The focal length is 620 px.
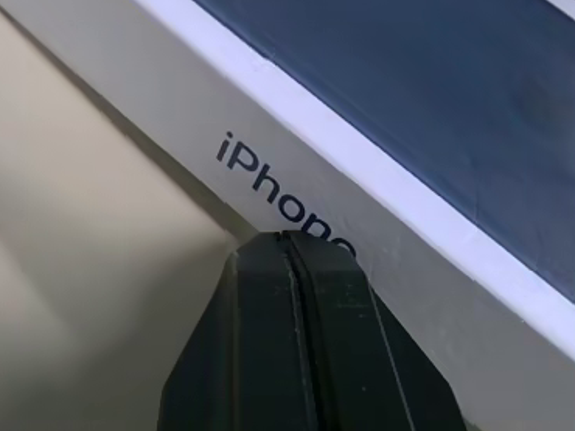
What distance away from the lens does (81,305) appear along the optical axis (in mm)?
95

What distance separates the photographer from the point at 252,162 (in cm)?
9.8

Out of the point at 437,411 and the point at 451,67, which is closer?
the point at 437,411

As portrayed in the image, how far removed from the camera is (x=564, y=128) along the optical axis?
117 millimetres

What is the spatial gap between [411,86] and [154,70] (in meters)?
0.043

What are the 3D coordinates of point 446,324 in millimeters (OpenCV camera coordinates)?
(23, 16, 94)

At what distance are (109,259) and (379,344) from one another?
54 mm

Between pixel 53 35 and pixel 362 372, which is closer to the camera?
pixel 362 372

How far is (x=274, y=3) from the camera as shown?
0.105m

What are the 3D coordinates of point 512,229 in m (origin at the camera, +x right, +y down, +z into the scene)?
(0.033, 0.002, 0.093)

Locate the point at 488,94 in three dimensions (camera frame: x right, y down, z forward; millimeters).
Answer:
(36, -22, 114)

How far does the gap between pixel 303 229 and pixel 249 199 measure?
0.036 ft

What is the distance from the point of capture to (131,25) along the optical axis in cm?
9.7

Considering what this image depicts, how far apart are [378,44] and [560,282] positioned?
5.0 cm

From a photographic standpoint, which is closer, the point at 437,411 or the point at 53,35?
the point at 437,411

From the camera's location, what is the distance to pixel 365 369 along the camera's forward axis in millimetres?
64

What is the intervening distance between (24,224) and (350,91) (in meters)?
0.058

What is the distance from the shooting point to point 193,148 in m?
0.105

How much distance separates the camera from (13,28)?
0.124 m

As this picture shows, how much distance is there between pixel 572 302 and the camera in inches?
3.51

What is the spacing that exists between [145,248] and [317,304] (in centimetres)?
4.7
